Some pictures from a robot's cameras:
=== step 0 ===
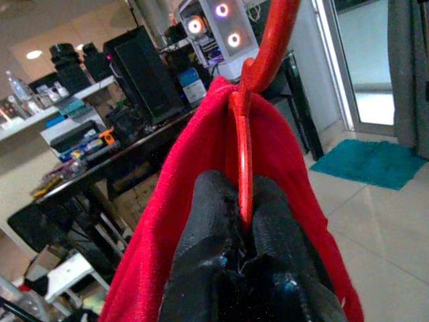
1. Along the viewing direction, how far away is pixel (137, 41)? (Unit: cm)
about 111.7 centimeters
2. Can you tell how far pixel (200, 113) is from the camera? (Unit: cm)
about 11.5 centimeters
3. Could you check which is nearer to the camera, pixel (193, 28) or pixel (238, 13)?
pixel (238, 13)
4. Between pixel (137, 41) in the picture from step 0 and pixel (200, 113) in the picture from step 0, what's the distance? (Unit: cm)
about 114.8 centimeters
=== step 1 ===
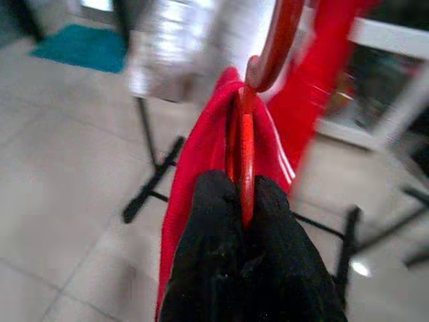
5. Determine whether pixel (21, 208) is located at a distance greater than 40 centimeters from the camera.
yes
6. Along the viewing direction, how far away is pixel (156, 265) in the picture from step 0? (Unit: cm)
about 8.4 centimeters
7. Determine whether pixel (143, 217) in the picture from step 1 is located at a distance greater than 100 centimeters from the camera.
no
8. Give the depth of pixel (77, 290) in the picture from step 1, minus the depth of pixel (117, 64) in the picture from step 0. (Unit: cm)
-38.6 centimeters
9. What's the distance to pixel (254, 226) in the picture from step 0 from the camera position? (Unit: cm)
about 6.6 centimeters
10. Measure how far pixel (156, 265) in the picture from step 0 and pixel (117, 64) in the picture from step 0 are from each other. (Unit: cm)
about 118.9 centimeters
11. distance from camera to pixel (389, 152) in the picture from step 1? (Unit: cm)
about 102.9 centimeters
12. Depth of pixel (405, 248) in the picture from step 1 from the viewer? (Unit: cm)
about 84.5 centimeters
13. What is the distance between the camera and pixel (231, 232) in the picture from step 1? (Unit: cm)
about 6.3 centimeters
